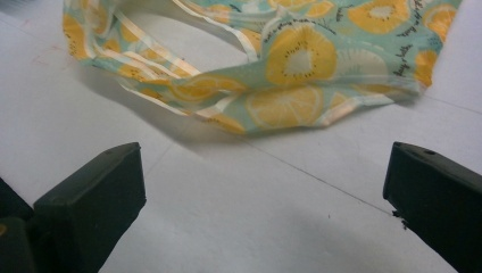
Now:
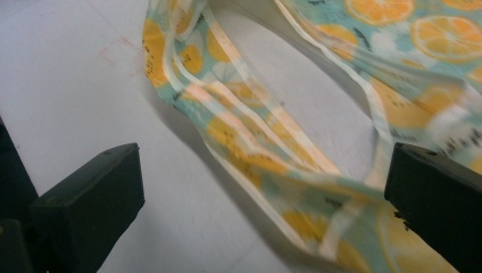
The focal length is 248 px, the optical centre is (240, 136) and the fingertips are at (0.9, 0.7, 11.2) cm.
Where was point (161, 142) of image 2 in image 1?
[93, 104]
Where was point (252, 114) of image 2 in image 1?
[158, 65]
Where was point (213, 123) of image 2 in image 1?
[122, 67]
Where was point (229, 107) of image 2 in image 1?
[137, 61]
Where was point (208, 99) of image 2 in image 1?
[119, 56]
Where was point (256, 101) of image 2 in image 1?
[160, 59]
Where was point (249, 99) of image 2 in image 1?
[155, 58]
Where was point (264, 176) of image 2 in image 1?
[167, 98]
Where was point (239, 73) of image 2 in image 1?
[145, 43]
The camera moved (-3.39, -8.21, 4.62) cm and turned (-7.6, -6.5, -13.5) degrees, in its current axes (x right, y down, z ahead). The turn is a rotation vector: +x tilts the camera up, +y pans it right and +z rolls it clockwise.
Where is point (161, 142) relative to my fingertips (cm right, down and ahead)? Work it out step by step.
Same point in image 1: (93, 104)
Lens distortion: small
Without the rotation = (93, 104) rotated by (7.6, 6.5, 13.5) degrees = (139, 43)
Parallax in y = 43 − 142 = -99 px
Pixels from centre = 43 − 136 = -93 px
Depth = (focal length × move down − pixels from centre × move ahead) / parallax = (248 × (-8.21) − (-93) × 4.62) / (-99) = (-2036.08 − (-429.66)) / (-99) = -1606.42 / (-99) = 16.2 cm
Right of the camera = (x − centre x) × depth / focal length = (161 − 240) × 16.2 / 248 = -5.2 cm
Down from the camera = (y − centre y) × depth / focal length = (142 − 136) × 16.2 / 248 = 0.4 cm
From the fingertips = (right, down, depth) − fingertips = (-5.2, 0.4, 16.2) − (0.9, 0.7, 11.2) = (-6.1, -0.3, 5.0) cm
Between the fingers? no
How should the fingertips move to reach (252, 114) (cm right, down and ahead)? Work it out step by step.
Same point in image 1: (158, 65)
Lens distortion: small
Without the rotation = (158, 65) rotated by (7.6, 6.5, 13.5) degrees = (208, 16)
Parallax in y = 16 − 114 = -98 px
Pixels from centre = 16 − 136 = -120 px
Depth = (focal length × move down − pixels from centre × move ahead) / parallax = (248 × (-8.21) − (-120) × 4.62) / (-98) = (-2036.08 − (-554.4)) / (-98) = -1481.68 / (-98) = 15.1 cm
Right of the camera = (x − centre x) × depth / focal length = (252 − 240) × 15.1 / 248 = 0.7 cm
Down from the camera = (y − centre y) × depth / focal length = (114 − 136) × 15.1 / 248 = -1.3 cm
From the fingertips = (right, down, depth) − fingertips = (0.7, -1.3, 15.1) − (0.9, 0.7, 11.2) = (-0.2, -2.0, 3.9) cm
Between the fingers? no
